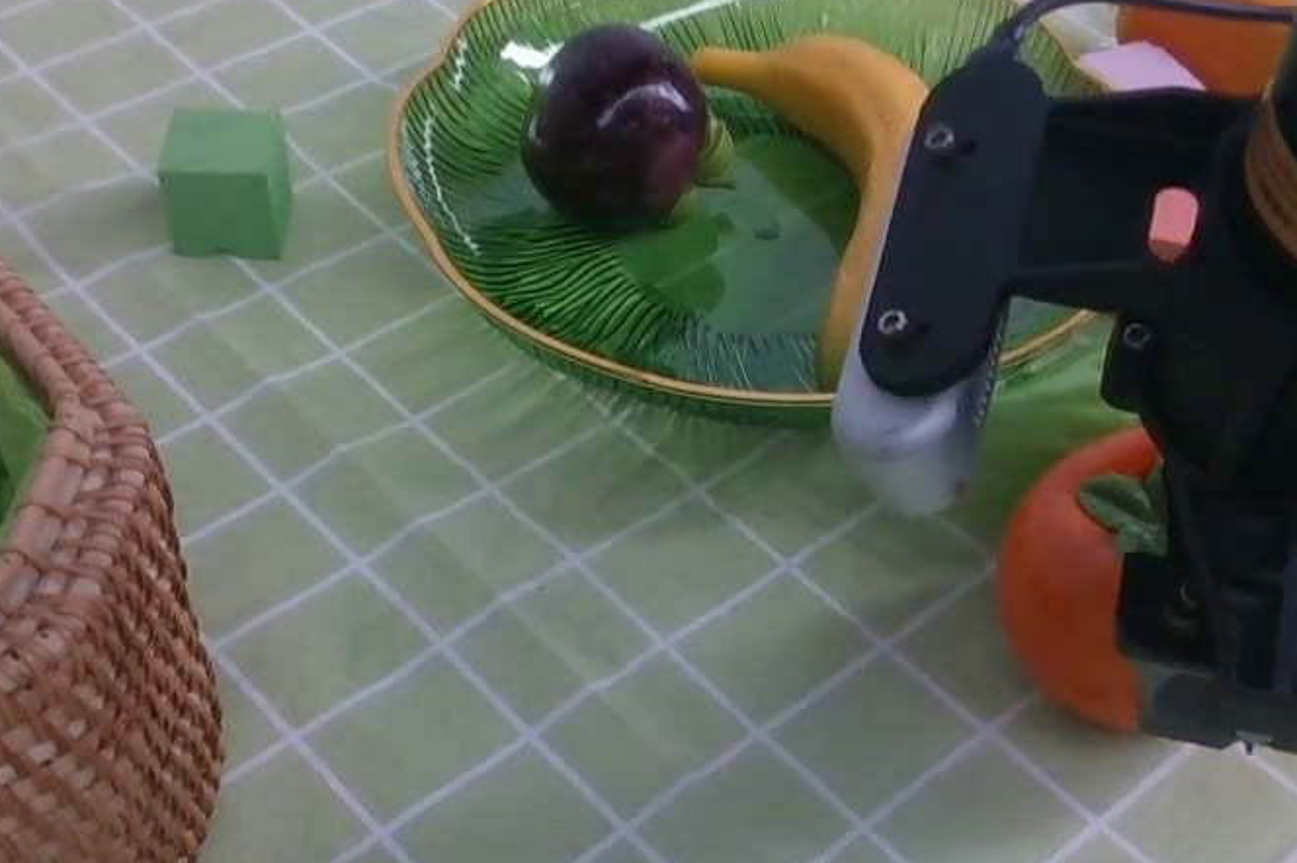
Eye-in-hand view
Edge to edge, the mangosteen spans 6.6 centimeters.
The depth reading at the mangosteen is 58.0 centimeters.
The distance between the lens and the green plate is 59.1 centimeters.
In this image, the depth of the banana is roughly 59.1 centimeters.
